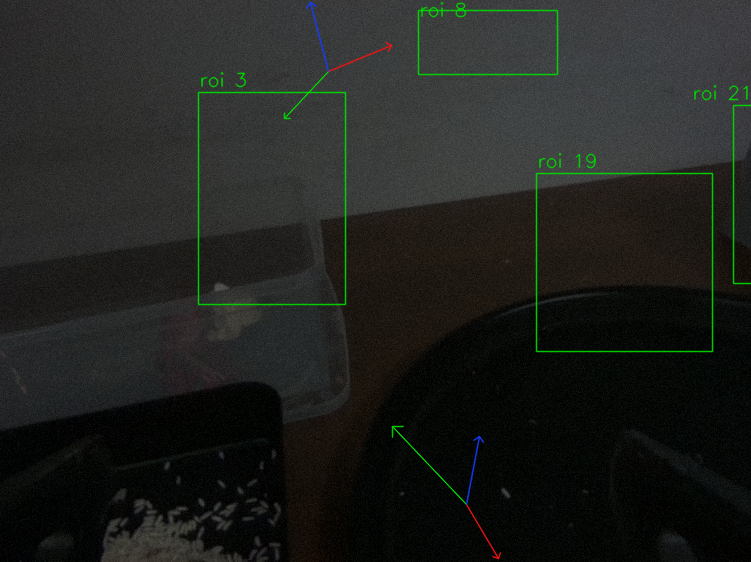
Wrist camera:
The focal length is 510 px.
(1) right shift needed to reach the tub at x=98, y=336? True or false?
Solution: False
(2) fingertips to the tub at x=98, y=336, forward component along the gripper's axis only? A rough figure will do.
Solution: 17 cm
